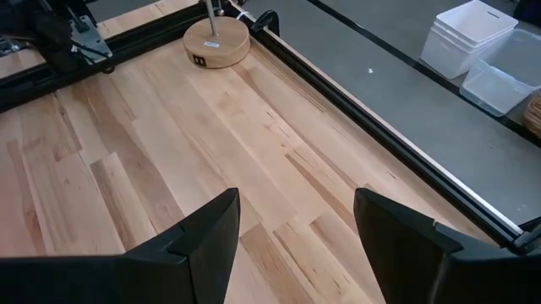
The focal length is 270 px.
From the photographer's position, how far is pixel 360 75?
180.0 centimetres

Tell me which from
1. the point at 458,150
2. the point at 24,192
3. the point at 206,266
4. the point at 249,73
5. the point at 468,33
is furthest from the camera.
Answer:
the point at 468,33

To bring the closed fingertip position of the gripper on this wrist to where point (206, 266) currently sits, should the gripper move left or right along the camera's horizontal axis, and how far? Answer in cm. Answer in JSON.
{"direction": "left", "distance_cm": 2.8}

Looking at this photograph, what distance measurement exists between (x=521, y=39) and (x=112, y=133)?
2498mm

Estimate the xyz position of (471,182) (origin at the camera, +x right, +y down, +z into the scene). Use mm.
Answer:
(964, 148, 1347)

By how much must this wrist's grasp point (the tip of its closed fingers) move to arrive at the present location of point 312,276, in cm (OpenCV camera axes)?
(3.6, 13.9, 24.0)

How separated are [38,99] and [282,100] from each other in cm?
48.1

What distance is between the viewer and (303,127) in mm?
480

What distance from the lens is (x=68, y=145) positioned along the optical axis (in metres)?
0.472

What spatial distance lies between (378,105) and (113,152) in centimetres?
150.7

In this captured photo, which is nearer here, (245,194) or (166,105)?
(245,194)

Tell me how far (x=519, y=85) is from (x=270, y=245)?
5.898ft

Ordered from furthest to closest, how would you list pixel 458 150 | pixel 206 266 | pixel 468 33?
pixel 468 33
pixel 458 150
pixel 206 266

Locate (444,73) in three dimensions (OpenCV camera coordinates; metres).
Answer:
(1.105, -0.525, 1.794)

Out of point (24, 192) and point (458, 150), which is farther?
point (458, 150)

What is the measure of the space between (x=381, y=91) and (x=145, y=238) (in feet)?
5.418

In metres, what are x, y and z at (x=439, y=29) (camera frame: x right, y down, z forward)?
(1.018, -0.764, 1.694)

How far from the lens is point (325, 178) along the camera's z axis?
0.425m

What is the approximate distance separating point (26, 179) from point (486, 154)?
5.943 ft

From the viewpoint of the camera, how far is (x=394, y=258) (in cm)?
7.8

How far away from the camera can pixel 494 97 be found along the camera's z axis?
1586 millimetres

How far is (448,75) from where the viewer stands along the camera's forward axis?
1782mm

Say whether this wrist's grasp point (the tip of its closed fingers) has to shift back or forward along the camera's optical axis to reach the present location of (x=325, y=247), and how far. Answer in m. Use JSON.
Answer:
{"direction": "forward", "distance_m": 0.259}

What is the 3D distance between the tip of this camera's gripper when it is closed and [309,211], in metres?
0.298

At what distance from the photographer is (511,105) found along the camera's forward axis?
4.987 ft

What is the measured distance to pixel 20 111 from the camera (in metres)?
0.520
